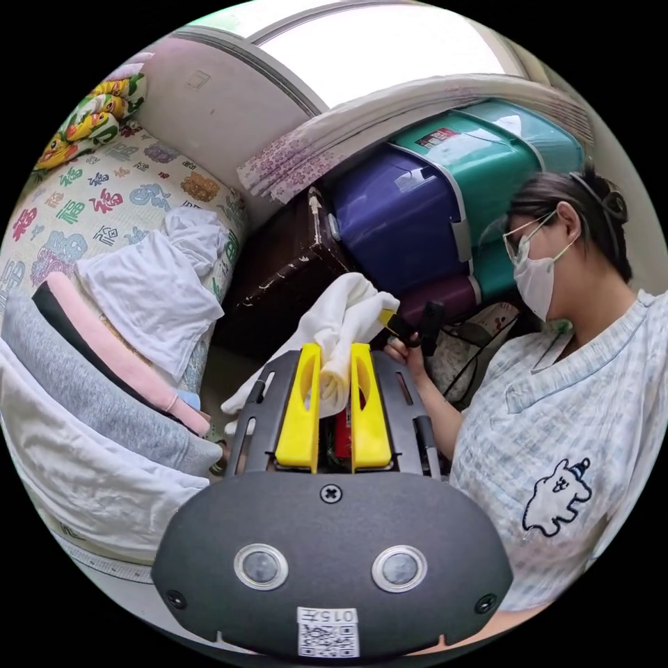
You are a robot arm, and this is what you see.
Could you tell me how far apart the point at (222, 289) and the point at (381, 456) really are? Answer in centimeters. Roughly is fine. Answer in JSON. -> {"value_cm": 109}
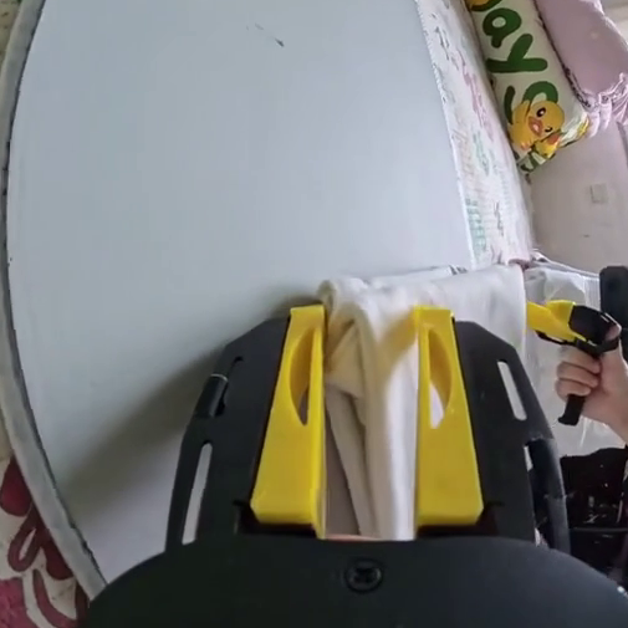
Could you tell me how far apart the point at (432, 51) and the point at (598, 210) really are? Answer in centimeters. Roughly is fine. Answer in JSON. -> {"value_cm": 163}
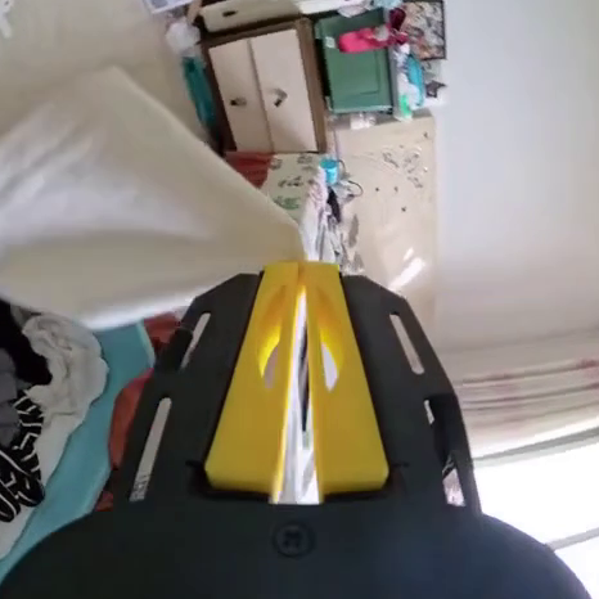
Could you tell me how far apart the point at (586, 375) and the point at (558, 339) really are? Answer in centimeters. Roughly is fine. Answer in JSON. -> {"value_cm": 47}
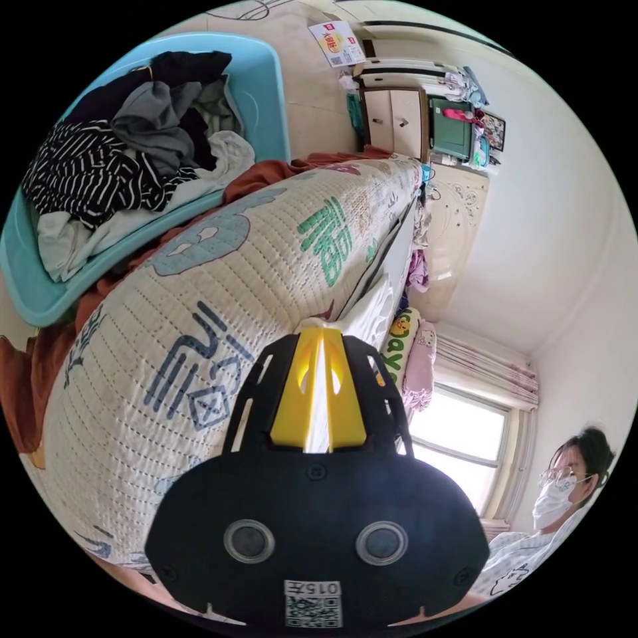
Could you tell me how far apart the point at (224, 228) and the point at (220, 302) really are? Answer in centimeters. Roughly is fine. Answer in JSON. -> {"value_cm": 8}
